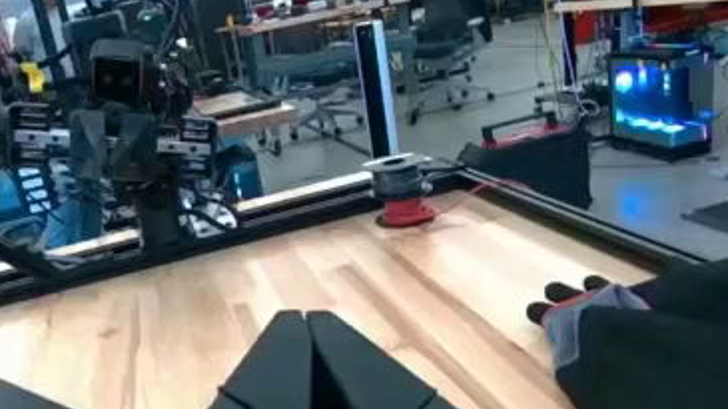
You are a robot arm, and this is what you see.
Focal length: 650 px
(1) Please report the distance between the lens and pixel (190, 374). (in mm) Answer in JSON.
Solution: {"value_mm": 480}
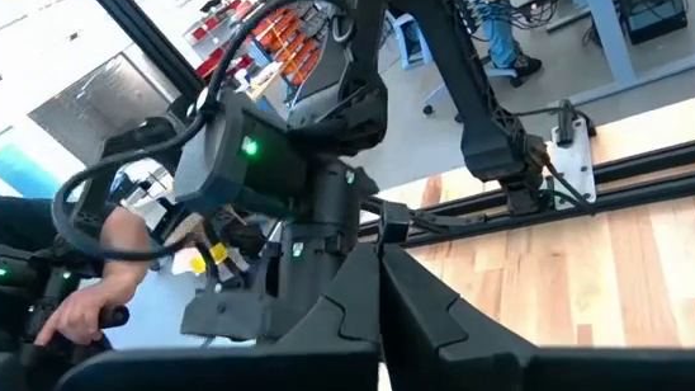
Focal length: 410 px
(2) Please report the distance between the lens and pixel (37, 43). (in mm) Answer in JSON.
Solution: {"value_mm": 3778}
